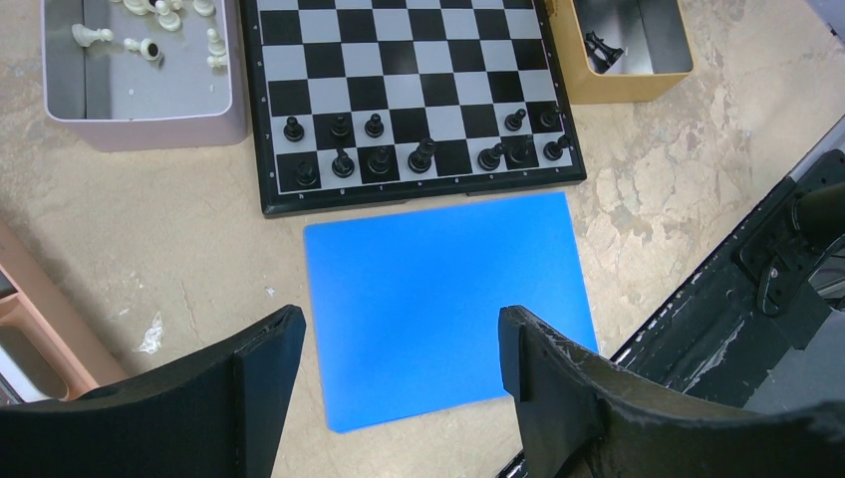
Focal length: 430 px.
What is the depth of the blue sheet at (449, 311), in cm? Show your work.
Actual span ≈ 22.4 cm
Endpoints: (315, 330), (584, 293)
Span in the image = √((584 - 315)² + (330 - 293)²) = 272 px
Depth = focal length · actual span / span in the image = 430 · 22.4 / 272 = 35.4 cm
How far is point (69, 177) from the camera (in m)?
0.314
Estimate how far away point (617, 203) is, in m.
0.408
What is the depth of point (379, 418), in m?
0.323
